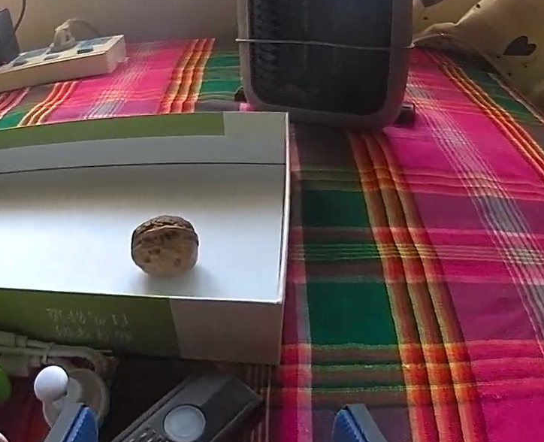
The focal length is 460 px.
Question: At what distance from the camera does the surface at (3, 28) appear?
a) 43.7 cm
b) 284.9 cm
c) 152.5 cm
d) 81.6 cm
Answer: a

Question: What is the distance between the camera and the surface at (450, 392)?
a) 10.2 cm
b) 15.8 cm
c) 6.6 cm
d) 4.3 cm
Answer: b

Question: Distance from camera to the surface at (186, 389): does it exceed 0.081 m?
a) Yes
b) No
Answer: a

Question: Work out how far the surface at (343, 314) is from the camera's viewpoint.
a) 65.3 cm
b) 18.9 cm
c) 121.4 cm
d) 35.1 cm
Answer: b

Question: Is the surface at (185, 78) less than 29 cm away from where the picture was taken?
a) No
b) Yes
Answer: a

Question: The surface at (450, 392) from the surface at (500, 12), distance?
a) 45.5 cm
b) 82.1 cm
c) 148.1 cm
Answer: a

